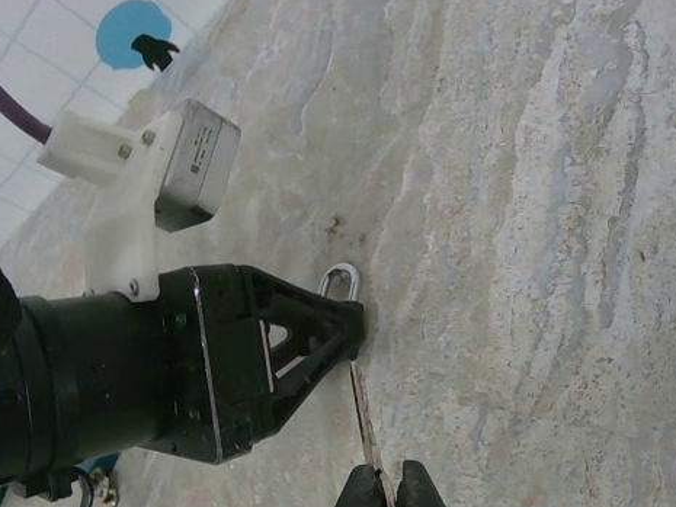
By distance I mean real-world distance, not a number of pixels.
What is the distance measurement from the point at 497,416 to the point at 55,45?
1.928 ft

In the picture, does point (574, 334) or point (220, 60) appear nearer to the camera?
point (574, 334)

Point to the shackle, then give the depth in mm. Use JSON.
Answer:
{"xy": [340, 282], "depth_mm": 302}

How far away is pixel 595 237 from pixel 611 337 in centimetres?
4.1

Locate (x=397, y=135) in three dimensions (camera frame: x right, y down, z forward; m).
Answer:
(0.033, -0.064, 0.313)

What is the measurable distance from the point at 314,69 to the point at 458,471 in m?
0.283

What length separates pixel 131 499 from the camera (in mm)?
363

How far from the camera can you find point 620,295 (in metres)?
0.198

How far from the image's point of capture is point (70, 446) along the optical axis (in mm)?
175

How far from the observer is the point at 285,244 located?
1.139 ft

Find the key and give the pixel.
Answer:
(364,426)

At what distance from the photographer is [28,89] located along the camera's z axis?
2.096 ft

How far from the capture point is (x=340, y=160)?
1.113 ft

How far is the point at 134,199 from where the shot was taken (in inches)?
8.04

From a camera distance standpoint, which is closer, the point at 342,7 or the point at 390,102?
the point at 390,102

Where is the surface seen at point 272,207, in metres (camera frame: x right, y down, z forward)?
(-0.041, -0.029, 0.370)

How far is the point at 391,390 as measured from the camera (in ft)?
0.832

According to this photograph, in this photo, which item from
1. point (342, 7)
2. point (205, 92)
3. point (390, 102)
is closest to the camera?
point (390, 102)

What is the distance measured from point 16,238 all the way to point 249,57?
17.62 inches
